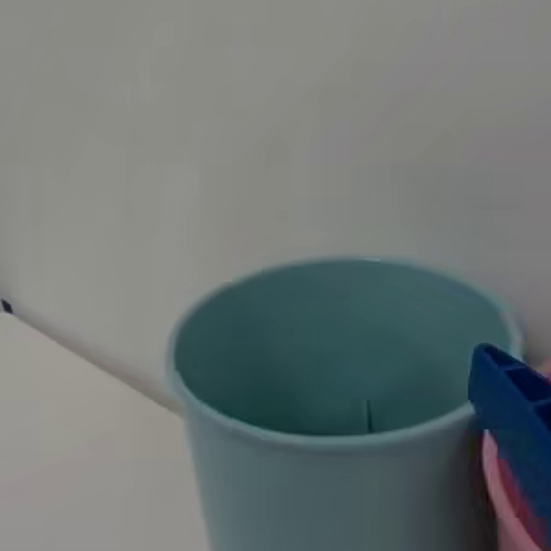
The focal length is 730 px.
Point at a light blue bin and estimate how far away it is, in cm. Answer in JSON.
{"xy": [336, 465], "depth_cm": 27.5}
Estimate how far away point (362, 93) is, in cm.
41.6
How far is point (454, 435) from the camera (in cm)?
27.5
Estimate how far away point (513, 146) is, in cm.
35.5
